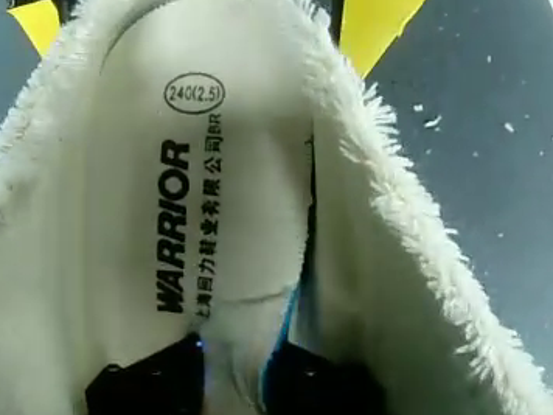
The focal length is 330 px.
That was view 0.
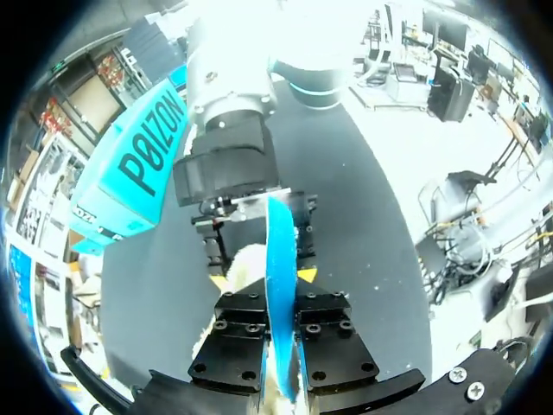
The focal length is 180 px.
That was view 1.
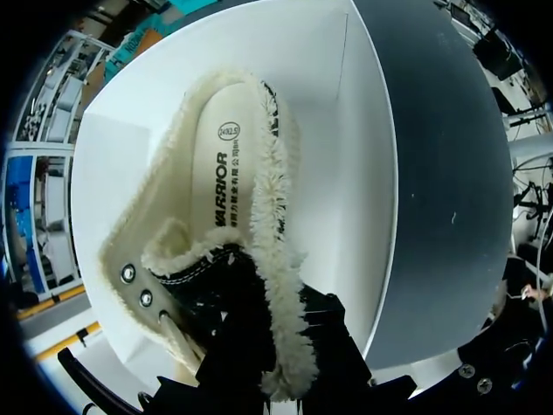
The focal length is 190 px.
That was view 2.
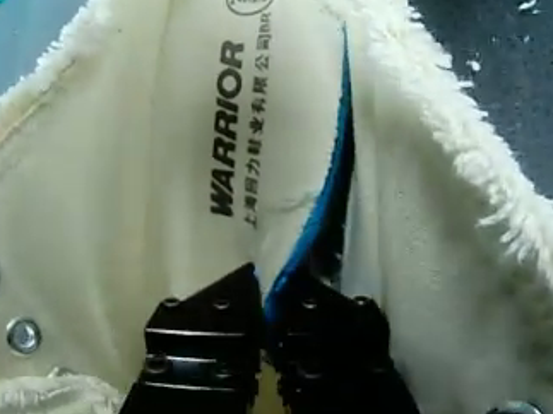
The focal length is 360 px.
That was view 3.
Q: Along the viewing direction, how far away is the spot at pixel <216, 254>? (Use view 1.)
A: Depth: 18.5 centimeters.
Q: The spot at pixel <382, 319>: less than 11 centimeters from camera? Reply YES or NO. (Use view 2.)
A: NO
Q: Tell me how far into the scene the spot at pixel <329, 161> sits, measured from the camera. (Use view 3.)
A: Depth: 9.0 centimeters.
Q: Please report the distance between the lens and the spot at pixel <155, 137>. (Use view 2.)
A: 24.1 centimeters or so.
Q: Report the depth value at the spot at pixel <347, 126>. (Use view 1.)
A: The spot at pixel <347, 126> sits about 30.1 centimeters away.
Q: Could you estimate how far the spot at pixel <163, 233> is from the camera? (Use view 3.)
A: Approximately 10.1 centimeters.
